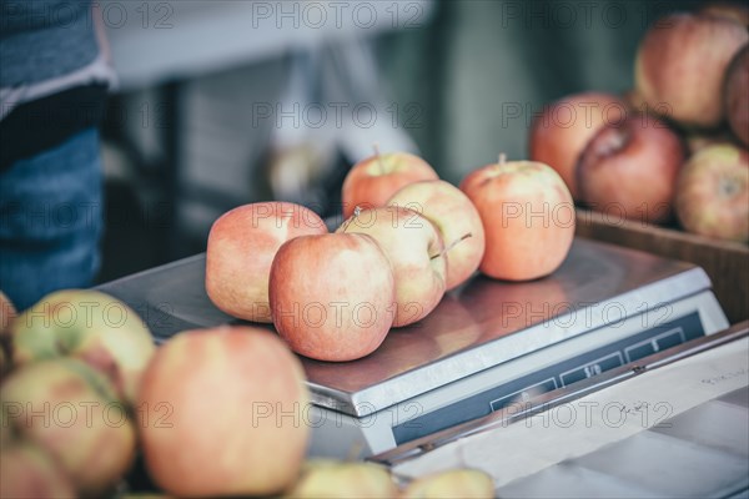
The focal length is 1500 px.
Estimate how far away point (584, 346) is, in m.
0.954
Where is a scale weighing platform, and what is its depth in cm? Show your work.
Location: (468, 343)
Endpoints: (99, 288), (723, 318)
Span in the image = sqrt((723 - 99)^2 + (318 - 288)^2) = 625 px
Actual span: about 39.7 cm
Distance = focal length * actual span / span in the image = 1500 * 39.7 / 625 = 95.3 cm
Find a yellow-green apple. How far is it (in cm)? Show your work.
Location: (86, 336)
Endpoints: (18, 317), (152, 353)
Span in the image = sqrt((152 - 18)^2 + (353 - 317)^2) = 139 px
Actual span: about 6.5 cm
Distance = focal length * actual span / span in the image = 1500 * 6.5 / 139 = 70.1 cm
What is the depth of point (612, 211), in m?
1.212
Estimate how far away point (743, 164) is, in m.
1.148
